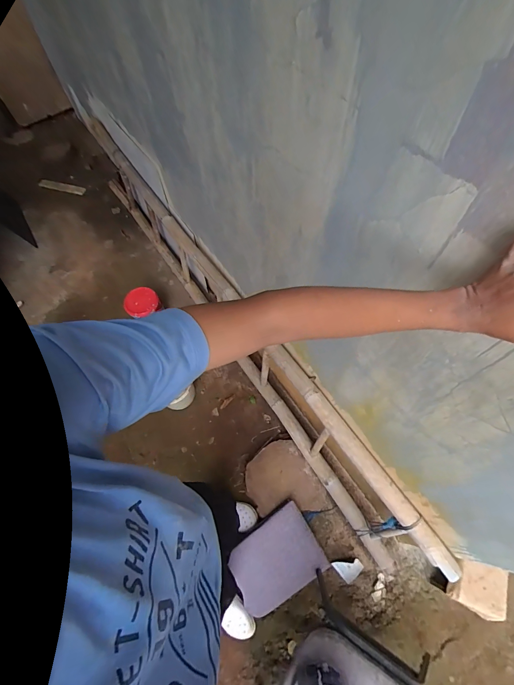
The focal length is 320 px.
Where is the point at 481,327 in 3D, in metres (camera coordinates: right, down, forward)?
(0.276, -0.018, 0.393)

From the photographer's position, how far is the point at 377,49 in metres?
0.407

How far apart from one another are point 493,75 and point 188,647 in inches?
28.11

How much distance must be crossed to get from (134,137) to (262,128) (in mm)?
1292

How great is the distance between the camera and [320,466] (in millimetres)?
1404

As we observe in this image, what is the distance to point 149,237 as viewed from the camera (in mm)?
2114

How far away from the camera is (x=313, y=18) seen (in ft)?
1.451

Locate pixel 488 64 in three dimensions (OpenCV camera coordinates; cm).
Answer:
(22.7, -27.2, 31.8)

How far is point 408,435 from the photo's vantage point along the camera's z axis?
0.833 m

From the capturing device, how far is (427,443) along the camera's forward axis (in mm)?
779

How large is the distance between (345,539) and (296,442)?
0.465m

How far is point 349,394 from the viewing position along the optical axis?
39.09 inches

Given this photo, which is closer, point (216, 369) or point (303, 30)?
point (303, 30)

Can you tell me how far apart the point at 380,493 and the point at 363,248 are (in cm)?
85.1

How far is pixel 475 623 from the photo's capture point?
4.032ft

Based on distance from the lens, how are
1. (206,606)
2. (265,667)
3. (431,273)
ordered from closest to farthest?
(206,606) < (431,273) < (265,667)

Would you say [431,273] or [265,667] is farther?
[265,667]

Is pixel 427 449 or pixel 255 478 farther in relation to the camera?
pixel 255 478

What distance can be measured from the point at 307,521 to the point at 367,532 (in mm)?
254

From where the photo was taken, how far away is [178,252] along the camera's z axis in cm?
201.6

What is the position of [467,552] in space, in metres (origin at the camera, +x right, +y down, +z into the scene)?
(0.594, 0.594, 0.890)

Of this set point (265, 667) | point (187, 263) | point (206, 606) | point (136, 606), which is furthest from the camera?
point (187, 263)

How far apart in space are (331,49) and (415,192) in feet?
0.759
